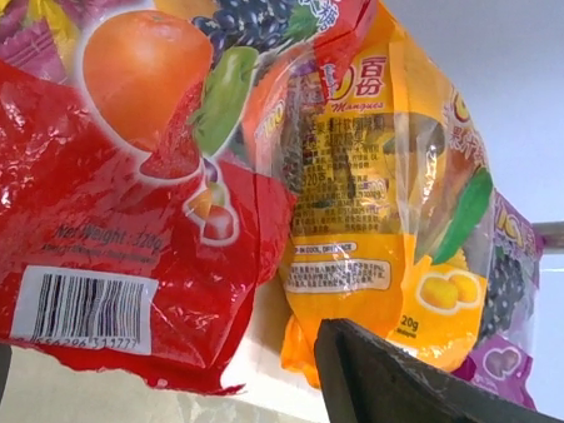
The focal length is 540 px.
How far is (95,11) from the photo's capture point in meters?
0.114

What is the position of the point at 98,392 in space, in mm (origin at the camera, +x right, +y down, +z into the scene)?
(-90, 88, 248)

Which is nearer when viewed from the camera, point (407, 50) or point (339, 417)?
point (339, 417)

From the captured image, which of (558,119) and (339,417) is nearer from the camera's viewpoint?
(339,417)

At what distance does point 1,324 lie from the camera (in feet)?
0.310

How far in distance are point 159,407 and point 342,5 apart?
21.5cm

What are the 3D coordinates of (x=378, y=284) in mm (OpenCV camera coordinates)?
(37, 29, 222)

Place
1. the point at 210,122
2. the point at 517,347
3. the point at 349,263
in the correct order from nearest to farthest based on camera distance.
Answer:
the point at 210,122, the point at 349,263, the point at 517,347

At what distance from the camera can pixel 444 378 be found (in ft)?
0.342

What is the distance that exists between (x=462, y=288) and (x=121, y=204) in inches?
8.44

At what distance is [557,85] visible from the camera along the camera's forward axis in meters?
0.501

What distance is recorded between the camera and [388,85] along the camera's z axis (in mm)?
236

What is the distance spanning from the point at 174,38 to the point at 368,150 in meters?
0.121

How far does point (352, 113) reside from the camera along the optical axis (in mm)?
236

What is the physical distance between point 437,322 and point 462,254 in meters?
0.037

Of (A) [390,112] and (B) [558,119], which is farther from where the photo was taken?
(B) [558,119]

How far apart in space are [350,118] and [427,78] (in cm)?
4.0

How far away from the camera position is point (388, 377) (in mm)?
109

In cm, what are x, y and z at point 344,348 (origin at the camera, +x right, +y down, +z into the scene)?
(1.5, 3.5, 13.9)

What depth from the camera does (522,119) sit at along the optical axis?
54.3 cm

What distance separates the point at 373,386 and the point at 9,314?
0.077m

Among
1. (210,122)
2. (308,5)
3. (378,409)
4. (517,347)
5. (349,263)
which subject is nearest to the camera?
(378,409)

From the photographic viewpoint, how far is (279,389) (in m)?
0.261
